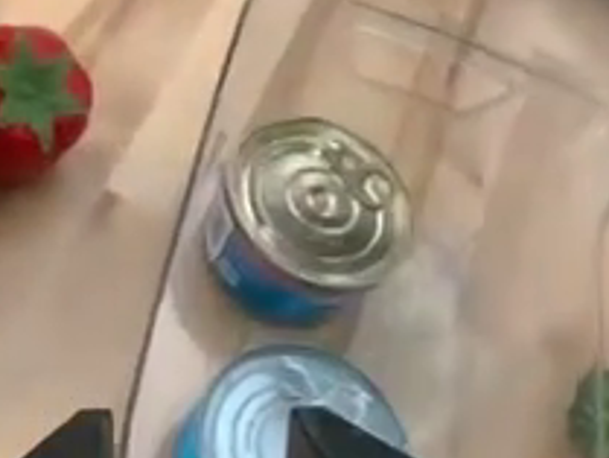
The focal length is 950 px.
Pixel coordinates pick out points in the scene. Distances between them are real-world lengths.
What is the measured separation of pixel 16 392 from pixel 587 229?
0.320 metres

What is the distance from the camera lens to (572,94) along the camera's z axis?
23.36 inches

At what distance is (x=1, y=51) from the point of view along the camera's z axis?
1.213 feet

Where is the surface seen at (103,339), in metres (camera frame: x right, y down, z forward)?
(-0.085, 0.047, 0.388)

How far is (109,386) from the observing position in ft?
1.241

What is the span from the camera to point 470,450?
0.431 metres

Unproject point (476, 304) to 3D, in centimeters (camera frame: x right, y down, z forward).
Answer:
(8.0, 3.7, 47.8)

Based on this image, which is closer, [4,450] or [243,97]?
[4,450]

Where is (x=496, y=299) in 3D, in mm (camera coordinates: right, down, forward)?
(90, 35, 485)

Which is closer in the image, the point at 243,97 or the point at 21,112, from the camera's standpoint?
the point at 21,112

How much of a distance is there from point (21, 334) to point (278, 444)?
0.373ft

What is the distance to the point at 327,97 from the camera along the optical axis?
20.31 inches

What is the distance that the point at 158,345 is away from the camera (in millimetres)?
397

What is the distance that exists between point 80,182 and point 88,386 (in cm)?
10.1

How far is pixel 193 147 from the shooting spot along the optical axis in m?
0.462

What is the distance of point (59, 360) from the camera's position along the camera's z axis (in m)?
0.375

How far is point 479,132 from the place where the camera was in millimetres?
545

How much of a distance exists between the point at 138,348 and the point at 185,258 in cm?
5.2

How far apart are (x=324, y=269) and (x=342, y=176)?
0.049m

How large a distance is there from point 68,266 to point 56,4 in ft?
0.510
